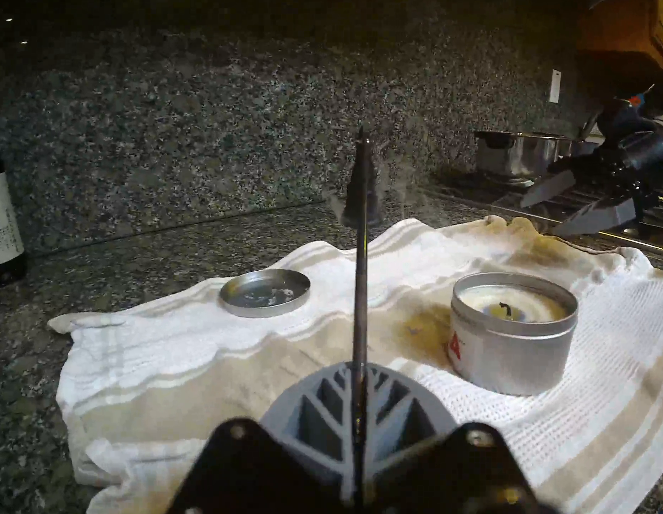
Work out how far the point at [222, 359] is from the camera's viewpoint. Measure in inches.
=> 9 inches.
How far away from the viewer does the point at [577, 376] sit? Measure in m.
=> 0.20 metres.
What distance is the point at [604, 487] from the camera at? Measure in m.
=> 0.13 metres.
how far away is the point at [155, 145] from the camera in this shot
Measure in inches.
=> 20 inches.
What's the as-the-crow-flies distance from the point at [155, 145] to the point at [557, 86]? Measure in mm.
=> 1318 millimetres.
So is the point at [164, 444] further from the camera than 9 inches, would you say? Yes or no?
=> No.
